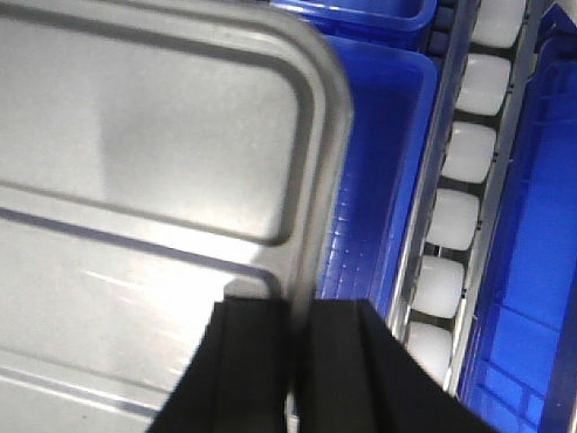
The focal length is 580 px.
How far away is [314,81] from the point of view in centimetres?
11.8

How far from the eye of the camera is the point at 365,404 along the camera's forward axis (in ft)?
0.292

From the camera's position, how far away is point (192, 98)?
127mm

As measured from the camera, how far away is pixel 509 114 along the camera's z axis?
0.285 m

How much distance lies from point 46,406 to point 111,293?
36 mm

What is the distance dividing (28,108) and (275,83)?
0.058 metres

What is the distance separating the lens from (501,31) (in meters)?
0.283

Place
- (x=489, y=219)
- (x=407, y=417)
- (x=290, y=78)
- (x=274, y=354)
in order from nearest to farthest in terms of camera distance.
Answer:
(x=407, y=417) < (x=274, y=354) < (x=290, y=78) < (x=489, y=219)

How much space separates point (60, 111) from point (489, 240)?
0.711 ft

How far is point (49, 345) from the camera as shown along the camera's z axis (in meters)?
0.143

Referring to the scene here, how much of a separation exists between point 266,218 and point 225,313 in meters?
0.026

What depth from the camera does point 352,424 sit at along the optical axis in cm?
8.5

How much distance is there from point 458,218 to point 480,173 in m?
0.024

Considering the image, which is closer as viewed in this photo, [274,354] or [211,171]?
[274,354]

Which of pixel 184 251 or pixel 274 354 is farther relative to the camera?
pixel 184 251

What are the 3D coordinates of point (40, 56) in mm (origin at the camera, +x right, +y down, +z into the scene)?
(-56, -36, 129)

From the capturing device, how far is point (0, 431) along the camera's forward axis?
15.1cm

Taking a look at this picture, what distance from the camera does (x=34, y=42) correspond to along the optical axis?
0.128m

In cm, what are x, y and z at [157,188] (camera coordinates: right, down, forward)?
(-3.0, -0.6, 13.2)

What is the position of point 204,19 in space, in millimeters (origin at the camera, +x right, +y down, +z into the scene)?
(-17, -41, 118)

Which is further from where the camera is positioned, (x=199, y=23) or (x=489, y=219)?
(x=489, y=219)

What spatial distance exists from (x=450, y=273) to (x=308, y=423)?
21.3cm

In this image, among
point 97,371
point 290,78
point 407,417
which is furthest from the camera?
point 97,371
